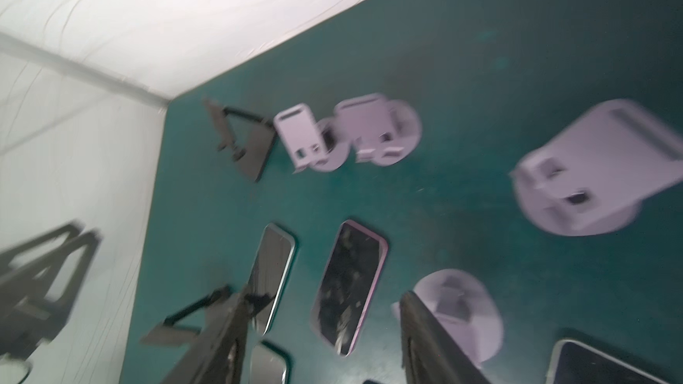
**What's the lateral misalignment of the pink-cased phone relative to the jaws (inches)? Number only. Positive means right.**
1.5

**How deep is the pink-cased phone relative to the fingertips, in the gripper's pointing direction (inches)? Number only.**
7.0

